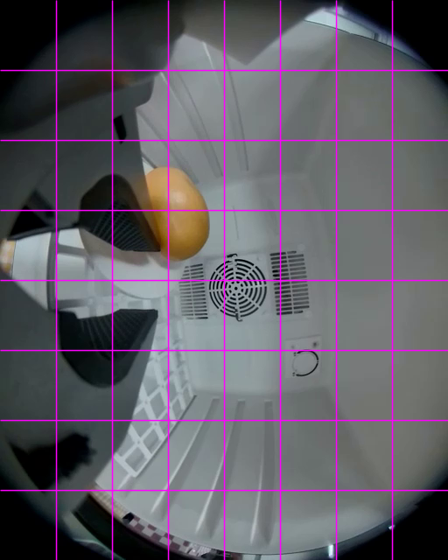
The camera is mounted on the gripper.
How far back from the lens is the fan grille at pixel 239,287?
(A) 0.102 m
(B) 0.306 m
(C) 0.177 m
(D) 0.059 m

(C) 0.177 m

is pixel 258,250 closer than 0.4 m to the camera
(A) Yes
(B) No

(A) Yes

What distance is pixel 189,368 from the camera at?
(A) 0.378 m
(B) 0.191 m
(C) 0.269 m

(B) 0.191 m

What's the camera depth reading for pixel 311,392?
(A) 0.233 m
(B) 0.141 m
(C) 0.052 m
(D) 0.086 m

(B) 0.141 m

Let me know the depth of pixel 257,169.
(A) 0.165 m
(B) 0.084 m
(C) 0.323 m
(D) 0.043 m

(A) 0.165 m

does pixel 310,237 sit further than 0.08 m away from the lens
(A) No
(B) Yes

(B) Yes

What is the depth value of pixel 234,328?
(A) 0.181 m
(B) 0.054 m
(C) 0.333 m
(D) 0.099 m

(A) 0.181 m

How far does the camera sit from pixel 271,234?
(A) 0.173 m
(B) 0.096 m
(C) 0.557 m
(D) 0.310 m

(A) 0.173 m

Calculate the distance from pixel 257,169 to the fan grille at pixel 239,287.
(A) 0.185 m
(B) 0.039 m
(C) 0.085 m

(A) 0.185 m

